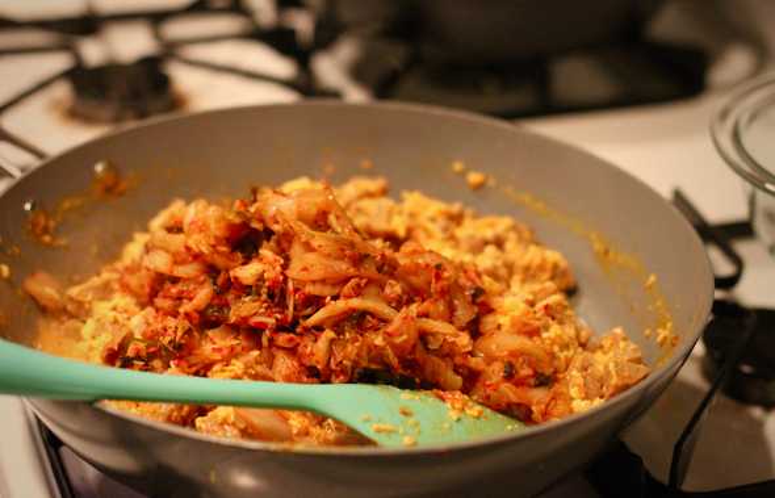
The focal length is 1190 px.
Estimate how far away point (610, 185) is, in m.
0.578
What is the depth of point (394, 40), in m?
0.770
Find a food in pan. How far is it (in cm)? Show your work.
Location: (340, 309)
Endpoints: (25, 288), (635, 346)
Apparent size = √((635 - 25)² + (346 - 288)²) = 613 px
Actual size ≈ 26.2 cm
Distance from the camera = focal length × actual size / apparent size = 1190 × 26.2 / 613 = 50.9 cm
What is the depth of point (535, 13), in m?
0.746
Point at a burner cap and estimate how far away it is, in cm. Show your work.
Location: (121, 91)
Endpoints: (74, 95), (171, 87)
Apparent size = √((171 - 74)² + (95 - 87)²) = 97 px
Actual size ≈ 6.3 cm
Distance from the camera = focal length × actual size / apparent size = 1190 × 6.3 / 97 = 77.3 cm
